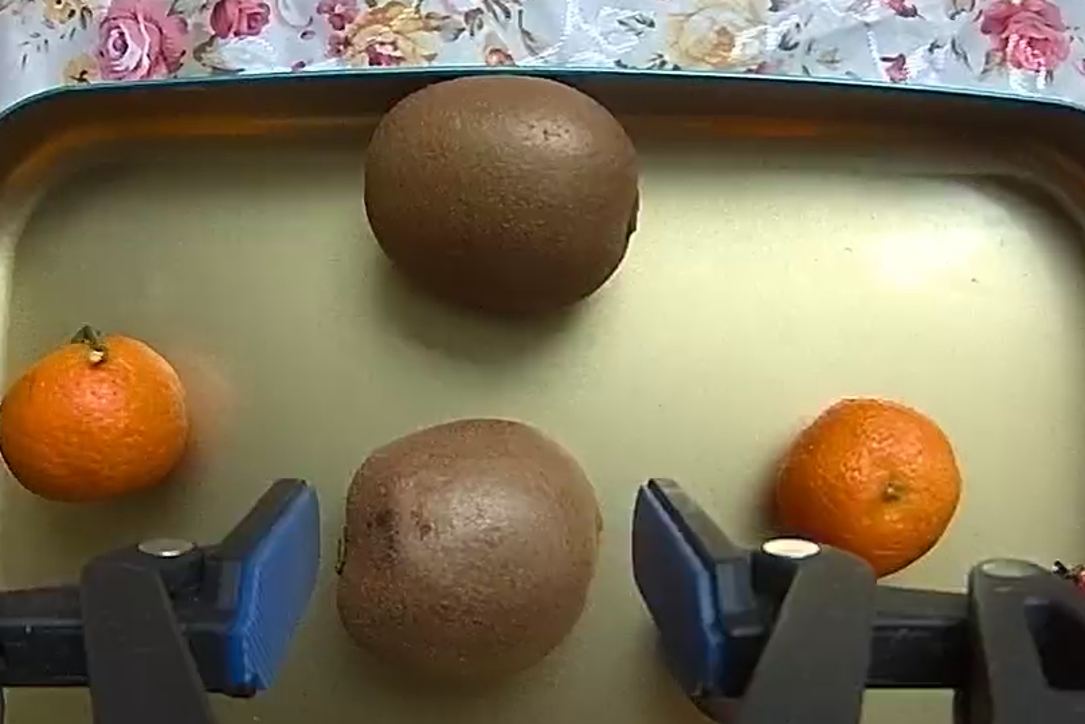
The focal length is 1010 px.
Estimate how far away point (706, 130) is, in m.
0.241
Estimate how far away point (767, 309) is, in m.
0.239
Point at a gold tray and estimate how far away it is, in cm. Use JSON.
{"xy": [964, 257], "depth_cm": 23.9}
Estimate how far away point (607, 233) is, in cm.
20.8
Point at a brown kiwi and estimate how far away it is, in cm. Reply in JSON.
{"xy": [472, 529], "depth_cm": 19.0}
